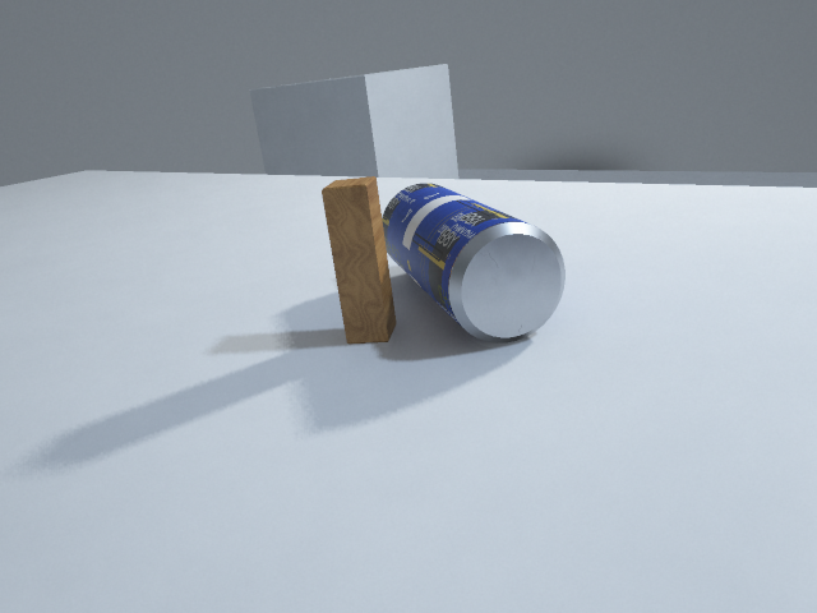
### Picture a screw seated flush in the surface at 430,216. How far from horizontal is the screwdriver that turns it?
about 56°

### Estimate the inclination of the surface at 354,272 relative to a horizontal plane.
about 90°

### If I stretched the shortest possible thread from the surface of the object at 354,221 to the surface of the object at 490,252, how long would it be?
about 1.4 cm

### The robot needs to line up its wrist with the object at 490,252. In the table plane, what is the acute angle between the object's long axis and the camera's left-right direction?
about 75°

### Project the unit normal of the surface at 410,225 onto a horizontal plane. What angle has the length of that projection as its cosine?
about 36°

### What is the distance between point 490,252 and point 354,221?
about 6.1 cm

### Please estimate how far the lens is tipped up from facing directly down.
about 70°

